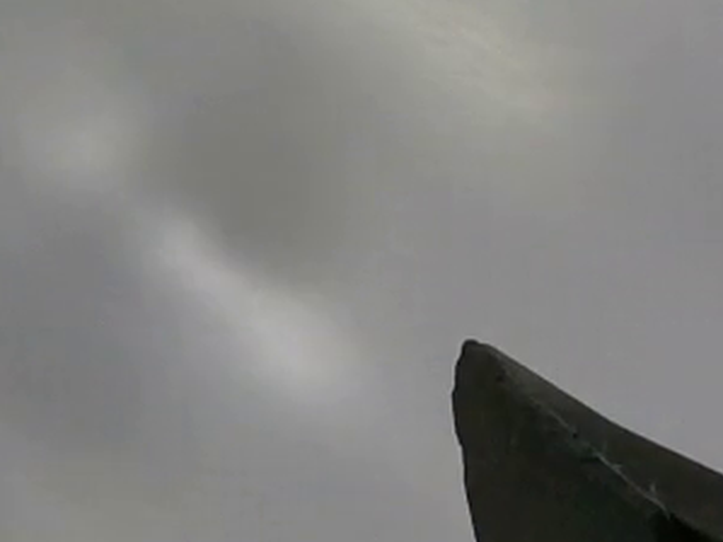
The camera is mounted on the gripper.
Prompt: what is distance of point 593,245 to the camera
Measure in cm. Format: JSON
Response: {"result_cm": 36.1}

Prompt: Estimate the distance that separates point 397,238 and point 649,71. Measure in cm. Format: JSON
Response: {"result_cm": 11.1}

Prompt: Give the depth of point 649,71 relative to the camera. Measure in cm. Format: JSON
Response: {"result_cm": 35.4}

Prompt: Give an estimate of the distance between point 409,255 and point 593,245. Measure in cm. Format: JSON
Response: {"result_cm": 6.9}

